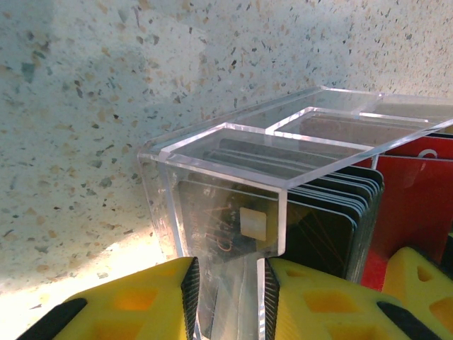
Input: How far would my fingertips travel in a straight line to get to the red card at 425,146?
A) 4.1 cm
B) 7.5 cm
Output: B
